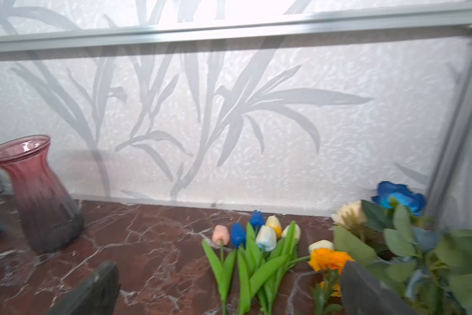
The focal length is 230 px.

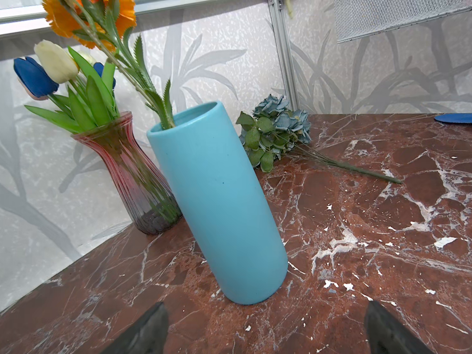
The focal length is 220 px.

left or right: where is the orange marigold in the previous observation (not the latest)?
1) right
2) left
1) right
